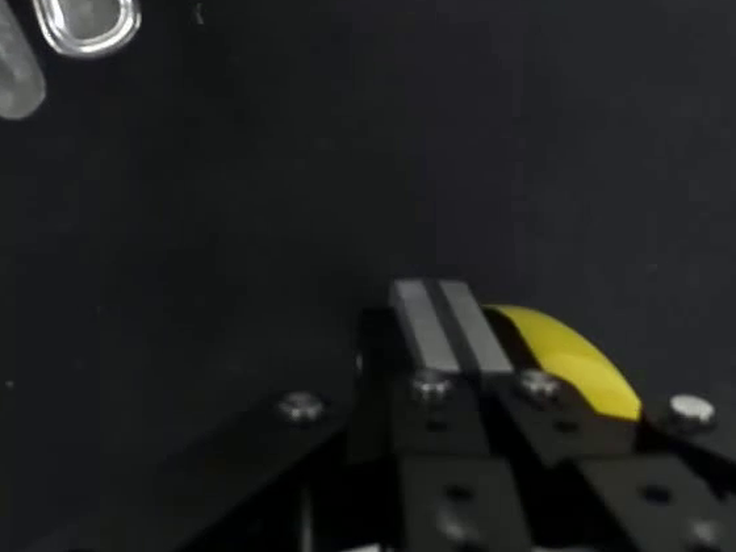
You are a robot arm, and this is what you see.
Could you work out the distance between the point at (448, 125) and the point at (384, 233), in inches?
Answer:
1.2
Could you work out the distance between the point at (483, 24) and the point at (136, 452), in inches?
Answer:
5.2
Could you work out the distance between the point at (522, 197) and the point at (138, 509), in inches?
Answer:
5.9
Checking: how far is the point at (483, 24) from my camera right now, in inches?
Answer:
8.6
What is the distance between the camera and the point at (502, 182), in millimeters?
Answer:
226
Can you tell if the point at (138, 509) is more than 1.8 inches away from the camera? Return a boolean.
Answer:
True
